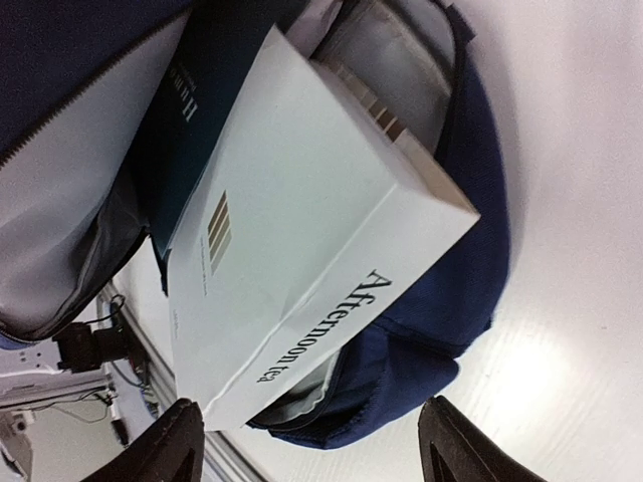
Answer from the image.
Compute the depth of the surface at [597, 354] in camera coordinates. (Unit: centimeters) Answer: About 13.1 centimeters
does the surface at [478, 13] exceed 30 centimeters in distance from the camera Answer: No
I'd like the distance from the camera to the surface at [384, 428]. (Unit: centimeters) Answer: About 22.3 centimeters
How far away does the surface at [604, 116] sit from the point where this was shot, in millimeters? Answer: About 122 millimeters
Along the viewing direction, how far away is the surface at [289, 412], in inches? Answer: About 7.8 inches
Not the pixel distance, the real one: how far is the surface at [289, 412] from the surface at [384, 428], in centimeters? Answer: About 7.6 centimeters
